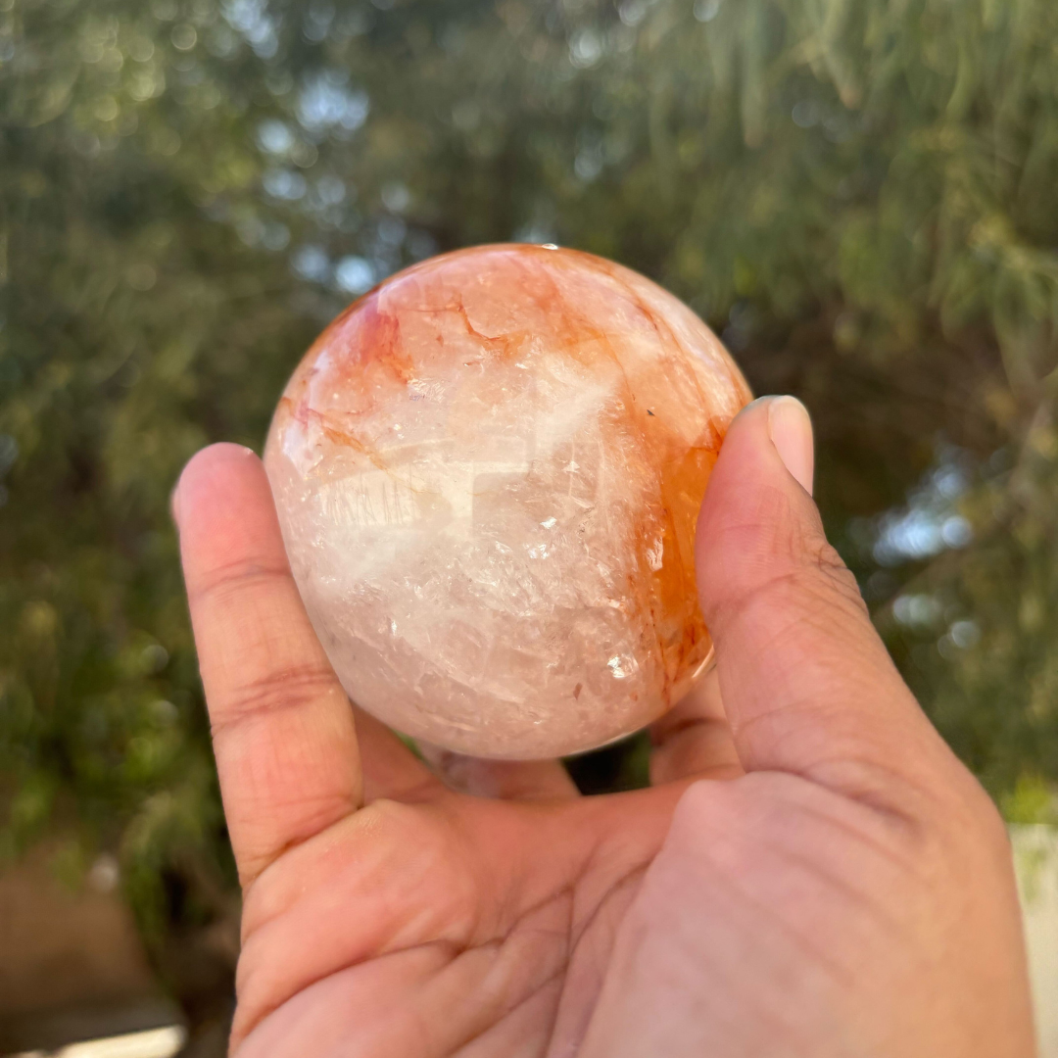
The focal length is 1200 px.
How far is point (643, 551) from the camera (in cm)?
16.3
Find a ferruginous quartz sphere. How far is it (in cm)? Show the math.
Pixel: (506, 495)
Opposite edges: (494, 753), (515, 246)
Size in the image = √((515 − 494)² + (753 − 246)²) = 507 px
Actual size ≈ 7.0 cm
Distance from the camera = focal length × actual size ÷ size in the image = 1200 × 7.0 ÷ 507 = 16.6 cm
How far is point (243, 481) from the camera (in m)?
0.178
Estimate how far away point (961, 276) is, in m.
0.231
